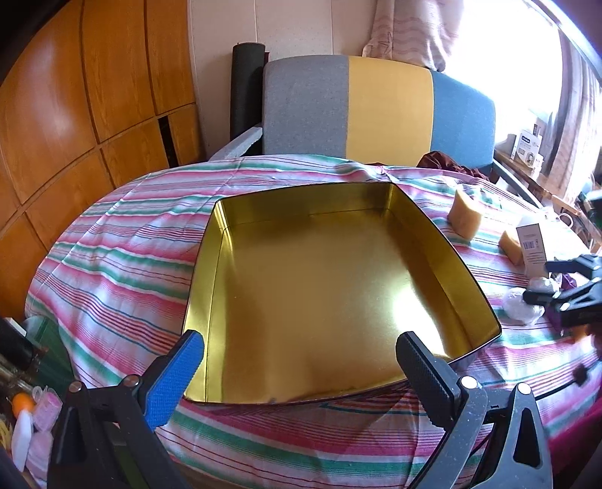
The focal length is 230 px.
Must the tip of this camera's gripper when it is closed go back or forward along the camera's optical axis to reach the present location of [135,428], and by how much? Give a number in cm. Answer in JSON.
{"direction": "back", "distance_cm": 8.9}

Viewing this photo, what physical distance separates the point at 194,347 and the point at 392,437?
16.3 cm

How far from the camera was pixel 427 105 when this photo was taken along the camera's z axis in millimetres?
685

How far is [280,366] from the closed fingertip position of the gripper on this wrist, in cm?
8.3

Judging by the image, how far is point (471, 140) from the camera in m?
0.707

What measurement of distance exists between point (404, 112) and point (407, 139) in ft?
0.393

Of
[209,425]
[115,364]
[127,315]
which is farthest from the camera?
[127,315]

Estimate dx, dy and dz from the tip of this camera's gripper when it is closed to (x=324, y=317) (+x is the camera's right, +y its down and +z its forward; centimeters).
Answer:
(2.5, 1.9, 9.3)

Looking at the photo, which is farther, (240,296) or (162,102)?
(162,102)

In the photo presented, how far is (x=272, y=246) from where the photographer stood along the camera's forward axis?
0.983 feet

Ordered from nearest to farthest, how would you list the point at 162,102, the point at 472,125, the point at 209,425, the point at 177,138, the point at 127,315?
the point at 209,425, the point at 127,315, the point at 472,125, the point at 162,102, the point at 177,138

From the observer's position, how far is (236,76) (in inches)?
31.68

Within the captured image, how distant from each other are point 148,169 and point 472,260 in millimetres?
1157

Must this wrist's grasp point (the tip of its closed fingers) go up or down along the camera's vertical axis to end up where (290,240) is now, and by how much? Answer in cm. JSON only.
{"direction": "up", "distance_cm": 6.6}

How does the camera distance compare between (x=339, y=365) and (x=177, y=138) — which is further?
(x=177, y=138)

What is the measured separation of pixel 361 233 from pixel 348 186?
7.4 centimetres

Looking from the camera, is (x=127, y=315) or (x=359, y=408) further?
(x=127, y=315)

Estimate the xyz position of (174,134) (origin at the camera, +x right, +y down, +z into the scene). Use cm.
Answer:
(-61.9, -63.6, 89.1)

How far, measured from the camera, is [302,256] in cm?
28.5

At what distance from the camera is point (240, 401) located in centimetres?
16.6

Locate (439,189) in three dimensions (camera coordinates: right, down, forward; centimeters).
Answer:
(30.0, -15.8, 41.0)

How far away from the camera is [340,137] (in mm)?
853

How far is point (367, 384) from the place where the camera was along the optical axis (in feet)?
0.568

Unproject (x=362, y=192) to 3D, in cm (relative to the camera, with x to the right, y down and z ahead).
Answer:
(9.5, -10.7, 32.9)

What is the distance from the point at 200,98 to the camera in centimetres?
101.0

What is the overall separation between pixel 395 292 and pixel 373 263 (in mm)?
49

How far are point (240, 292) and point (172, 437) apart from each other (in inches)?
6.73
